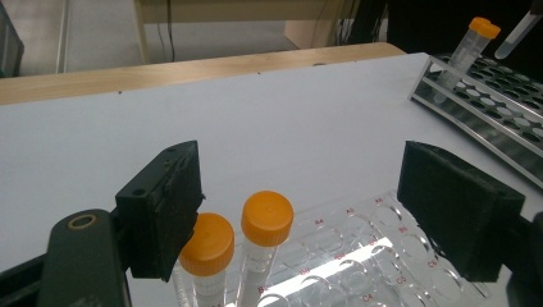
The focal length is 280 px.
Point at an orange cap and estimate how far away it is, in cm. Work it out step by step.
Pixel: (268, 212)
Endpoints: (259, 245), (274, 192)
Size in the image = √((274 − 259)² + (245 − 192)²) = 55 px
True size ≈ 2.2 cm
Distance from the camera = focal length × true size ÷ size in the image = 280 × 2.2 ÷ 55 = 11.2 cm
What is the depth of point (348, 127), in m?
0.37
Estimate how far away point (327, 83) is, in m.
0.44
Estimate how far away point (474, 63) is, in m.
0.39
